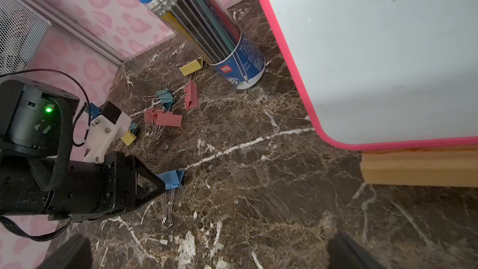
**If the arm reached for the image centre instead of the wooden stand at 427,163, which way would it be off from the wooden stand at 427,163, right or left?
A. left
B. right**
A

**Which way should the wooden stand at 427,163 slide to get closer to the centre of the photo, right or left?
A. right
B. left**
B

